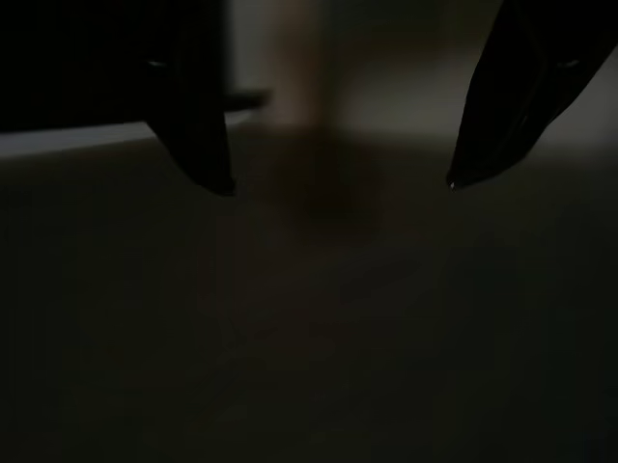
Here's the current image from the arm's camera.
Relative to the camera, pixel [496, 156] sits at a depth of 9.2 cm.
